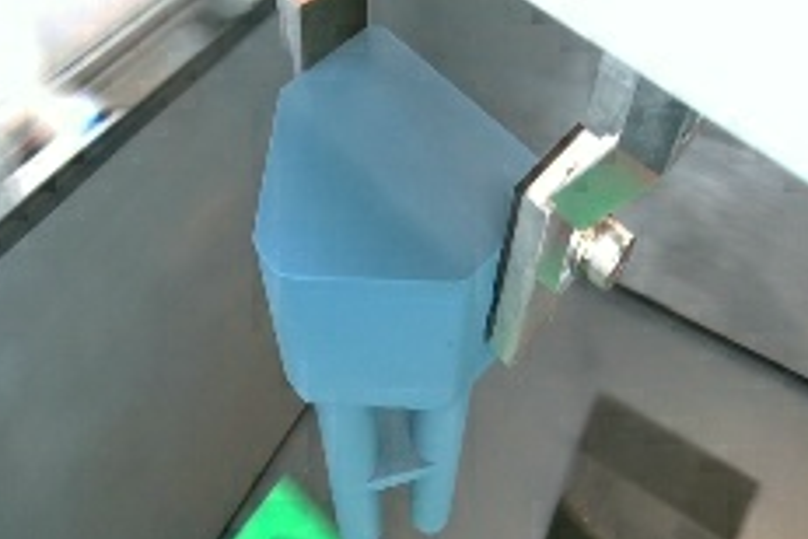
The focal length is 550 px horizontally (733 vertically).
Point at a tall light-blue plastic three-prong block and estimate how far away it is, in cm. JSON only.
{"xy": [386, 190], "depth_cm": 14.0}
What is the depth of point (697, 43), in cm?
6.4
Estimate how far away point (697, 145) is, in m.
0.48
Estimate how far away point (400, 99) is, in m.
0.16
